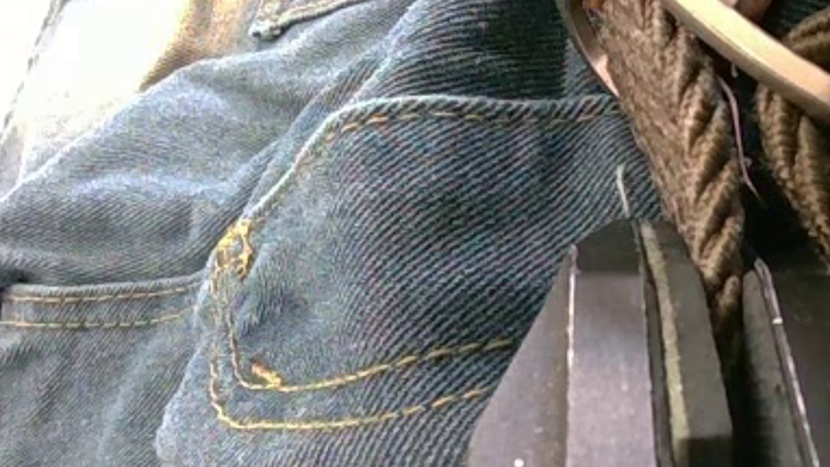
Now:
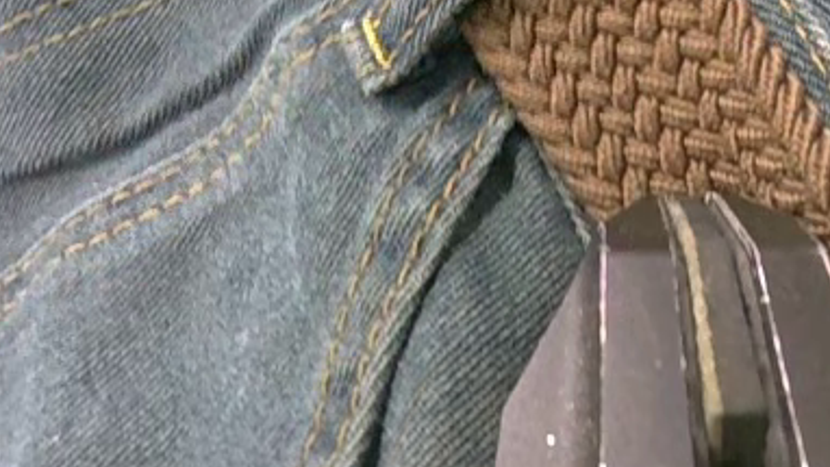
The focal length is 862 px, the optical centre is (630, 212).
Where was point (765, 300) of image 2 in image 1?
moved
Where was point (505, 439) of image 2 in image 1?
on the gripper
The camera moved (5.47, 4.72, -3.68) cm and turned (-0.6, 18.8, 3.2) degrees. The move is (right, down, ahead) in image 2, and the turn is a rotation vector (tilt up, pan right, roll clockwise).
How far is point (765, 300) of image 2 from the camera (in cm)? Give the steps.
Same point in image 1: it moved, so can't triangulate
Depth by eye ≈ 6.8 cm
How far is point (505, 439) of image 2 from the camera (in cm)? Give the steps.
Same point in image 1: it moves with the camera, so can't triangulate
Depth by eye ≈ 6.0 cm
